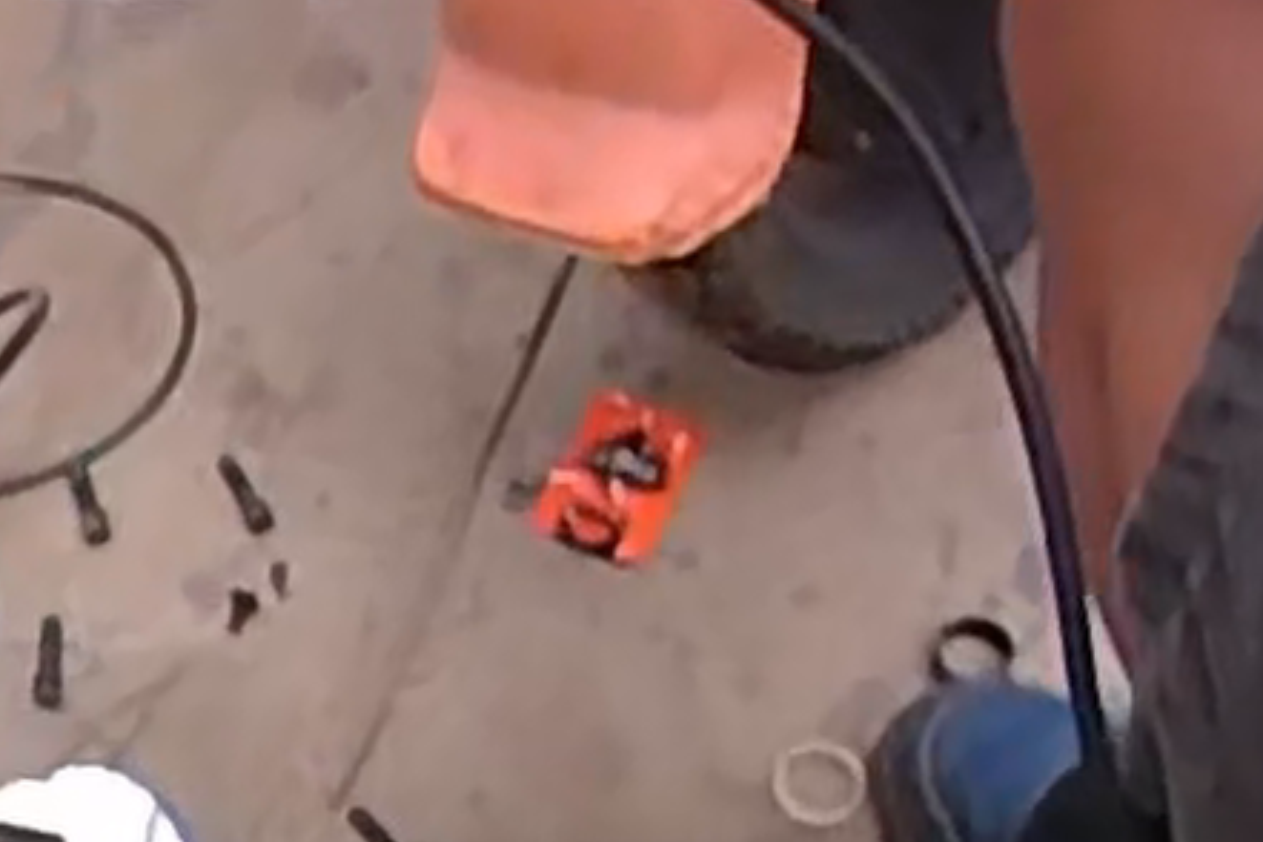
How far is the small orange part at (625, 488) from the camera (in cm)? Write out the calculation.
Endpoints: (652, 403), (577, 553)
Actual size: about 6.5 cm
Apparent size = sqrt((652 - 577)^2 + (553 - 403)^2) = 168 px
Focal length: about 2290 px
Distance from the camera = focal length * actual size / apparent size = 2290 * 6.5 / 168 = 88.6 cm
